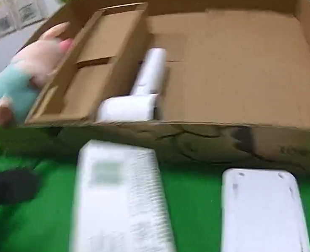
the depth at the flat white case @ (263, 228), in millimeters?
Maybe 154 millimeters.

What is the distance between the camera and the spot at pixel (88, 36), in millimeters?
About 356 millimeters.

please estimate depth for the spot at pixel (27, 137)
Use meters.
It's 0.253 meters away.

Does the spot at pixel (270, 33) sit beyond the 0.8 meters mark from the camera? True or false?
False

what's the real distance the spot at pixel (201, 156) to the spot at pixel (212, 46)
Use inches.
My estimate is 8.5 inches.

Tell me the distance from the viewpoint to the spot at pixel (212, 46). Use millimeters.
The camera is 373 millimeters from the spot at pixel (212, 46).

